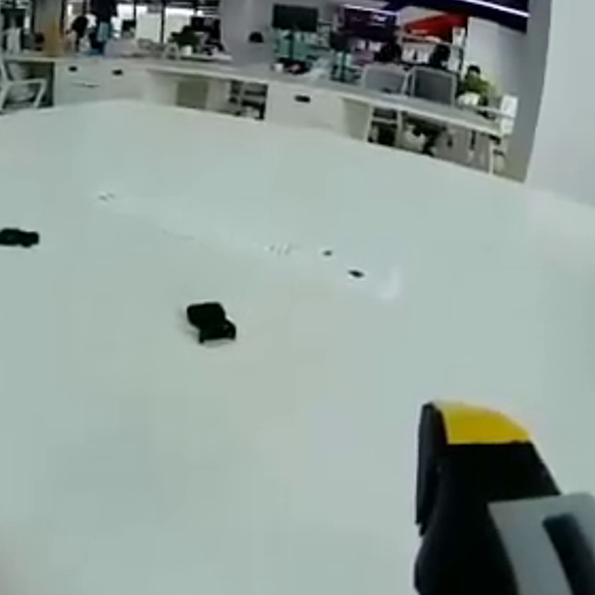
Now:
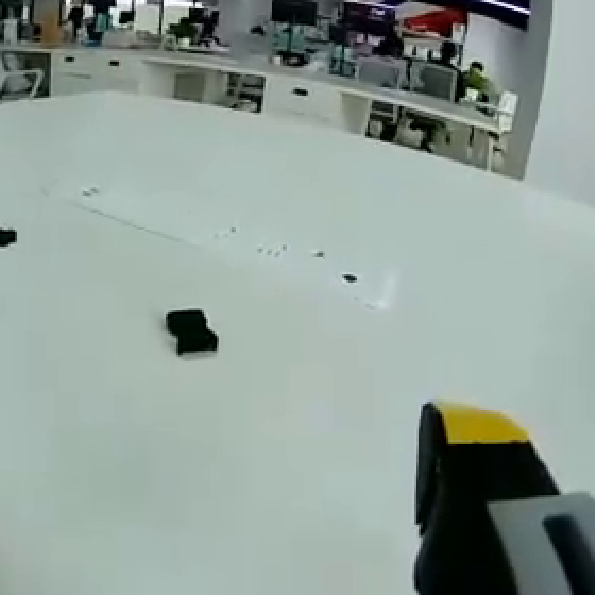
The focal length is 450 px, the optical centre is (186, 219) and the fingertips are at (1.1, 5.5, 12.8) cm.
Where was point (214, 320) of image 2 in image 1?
[232, 312]
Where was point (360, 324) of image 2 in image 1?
[366, 320]
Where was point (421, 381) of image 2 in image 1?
[424, 376]
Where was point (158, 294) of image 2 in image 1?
[176, 290]
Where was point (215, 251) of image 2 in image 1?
[230, 250]
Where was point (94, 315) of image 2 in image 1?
[117, 310]
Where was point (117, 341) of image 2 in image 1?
[131, 337]
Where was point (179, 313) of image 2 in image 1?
[198, 306]
